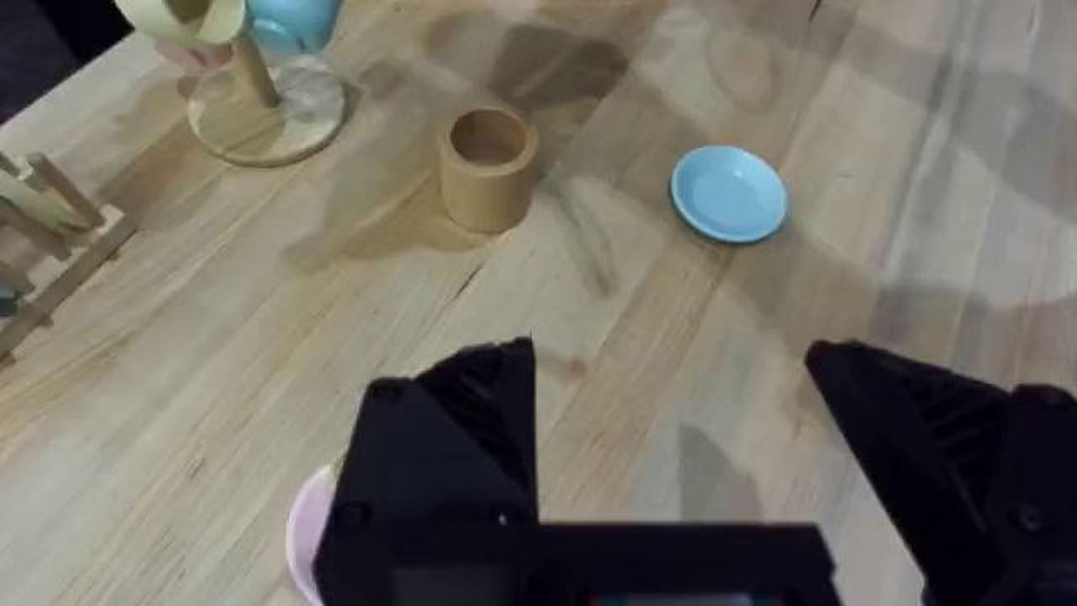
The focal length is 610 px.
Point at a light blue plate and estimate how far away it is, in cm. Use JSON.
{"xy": [729, 192], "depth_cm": 42.1}
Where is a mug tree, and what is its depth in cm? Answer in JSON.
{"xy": [253, 76], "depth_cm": 38.6}
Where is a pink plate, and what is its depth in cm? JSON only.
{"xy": [303, 531], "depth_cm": 29.5}
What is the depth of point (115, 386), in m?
0.327
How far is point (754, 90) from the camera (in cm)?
47.3
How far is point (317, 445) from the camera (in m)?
0.323
